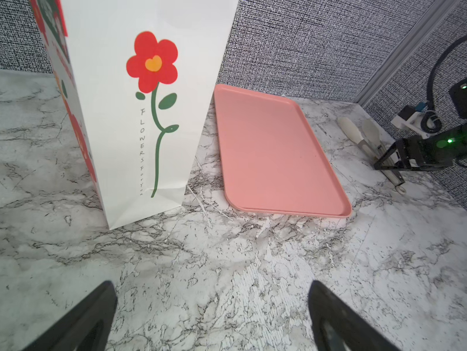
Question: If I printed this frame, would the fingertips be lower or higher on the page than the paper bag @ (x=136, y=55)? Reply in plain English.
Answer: The fingertips are lower in the frame.

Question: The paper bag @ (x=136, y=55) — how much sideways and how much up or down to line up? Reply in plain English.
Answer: Needs 5.0 centimetres to the left and 9.9 centimetres up to point at the paper bag @ (x=136, y=55).

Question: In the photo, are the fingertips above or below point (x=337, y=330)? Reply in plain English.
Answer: In the photo, the fingertips are above point (x=337, y=330).

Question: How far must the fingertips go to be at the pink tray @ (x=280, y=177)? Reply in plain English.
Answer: The fingertips are 35.4 centimetres from the pink tray @ (x=280, y=177).

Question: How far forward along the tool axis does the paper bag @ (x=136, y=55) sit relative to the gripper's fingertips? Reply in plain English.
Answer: That'd be 9.7 centimetres.

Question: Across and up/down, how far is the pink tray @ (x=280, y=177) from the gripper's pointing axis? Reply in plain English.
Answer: The alignment correction needed for the pink tray @ (x=280, y=177) in the tool frame is 15.1 centimetres to the right and 9.1 centimetres down.

